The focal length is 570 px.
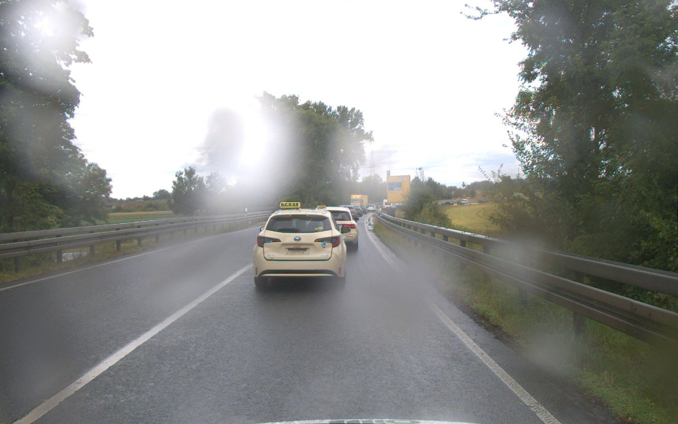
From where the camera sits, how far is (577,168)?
1267 cm

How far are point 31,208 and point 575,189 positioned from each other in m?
17.0

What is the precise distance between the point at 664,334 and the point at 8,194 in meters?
21.1

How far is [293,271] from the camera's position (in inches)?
394

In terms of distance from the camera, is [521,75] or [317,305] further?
[521,75]

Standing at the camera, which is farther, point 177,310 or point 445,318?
point 177,310

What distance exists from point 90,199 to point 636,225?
5240cm

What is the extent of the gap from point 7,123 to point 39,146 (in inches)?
59.4

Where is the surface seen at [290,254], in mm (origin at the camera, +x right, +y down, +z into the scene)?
(-963, 781, 10098)

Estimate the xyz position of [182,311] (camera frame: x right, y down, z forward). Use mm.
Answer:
(-2367, 1439, 8346)

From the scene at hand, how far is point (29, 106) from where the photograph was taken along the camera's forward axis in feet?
55.7

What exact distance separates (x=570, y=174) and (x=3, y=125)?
1446 centimetres

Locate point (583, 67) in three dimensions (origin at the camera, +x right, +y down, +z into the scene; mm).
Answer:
(5200, -2937, 12433)

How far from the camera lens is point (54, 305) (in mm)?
8799

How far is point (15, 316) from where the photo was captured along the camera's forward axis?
26.2ft

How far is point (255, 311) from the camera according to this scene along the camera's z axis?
8372 millimetres

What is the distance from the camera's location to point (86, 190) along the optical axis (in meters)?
54.2

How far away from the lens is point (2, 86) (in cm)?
1500

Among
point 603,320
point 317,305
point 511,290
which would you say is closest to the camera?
point 603,320

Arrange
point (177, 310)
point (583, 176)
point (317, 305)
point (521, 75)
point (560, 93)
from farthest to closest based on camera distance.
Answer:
point (521, 75), point (560, 93), point (583, 176), point (317, 305), point (177, 310)

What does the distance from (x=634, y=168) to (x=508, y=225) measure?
4566 mm

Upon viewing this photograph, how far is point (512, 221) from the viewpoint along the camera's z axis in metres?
13.7

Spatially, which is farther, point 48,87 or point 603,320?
point 48,87
